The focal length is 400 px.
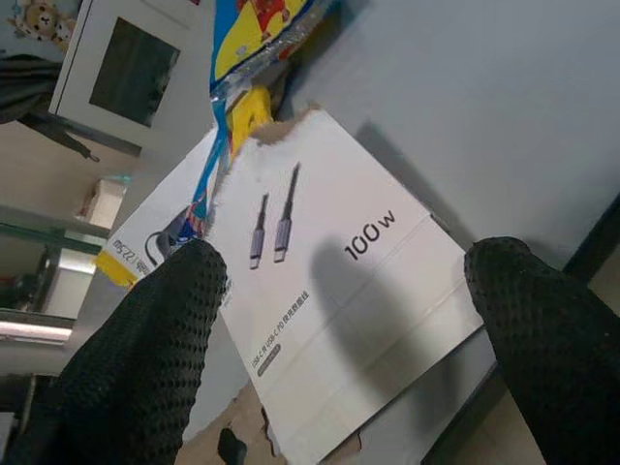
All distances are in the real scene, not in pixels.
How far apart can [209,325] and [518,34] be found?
0.129 metres

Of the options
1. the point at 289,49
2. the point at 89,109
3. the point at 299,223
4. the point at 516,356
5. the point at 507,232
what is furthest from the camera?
the point at 89,109

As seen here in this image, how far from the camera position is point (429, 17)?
0.534 ft

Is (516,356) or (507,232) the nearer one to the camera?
(516,356)

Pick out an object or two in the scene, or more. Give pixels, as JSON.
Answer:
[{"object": "white cable box", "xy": [329, 292]}]

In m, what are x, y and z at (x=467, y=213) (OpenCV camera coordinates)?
(0.049, -0.006, 0.122)

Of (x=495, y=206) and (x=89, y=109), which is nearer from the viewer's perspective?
(x=495, y=206)

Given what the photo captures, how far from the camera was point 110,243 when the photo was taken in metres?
0.329

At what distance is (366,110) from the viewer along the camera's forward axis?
0.599ft

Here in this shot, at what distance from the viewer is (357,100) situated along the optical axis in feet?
0.625

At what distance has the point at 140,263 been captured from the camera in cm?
33.0

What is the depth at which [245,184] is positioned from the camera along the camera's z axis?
0.185 m

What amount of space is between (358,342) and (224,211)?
0.340ft

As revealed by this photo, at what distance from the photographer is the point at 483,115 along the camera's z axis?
127 millimetres

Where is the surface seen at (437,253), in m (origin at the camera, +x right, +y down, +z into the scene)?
(0.036, 0.006, 0.112)

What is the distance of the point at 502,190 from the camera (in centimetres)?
11.5

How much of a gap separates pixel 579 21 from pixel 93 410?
0.483 feet

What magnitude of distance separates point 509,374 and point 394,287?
4.3 cm
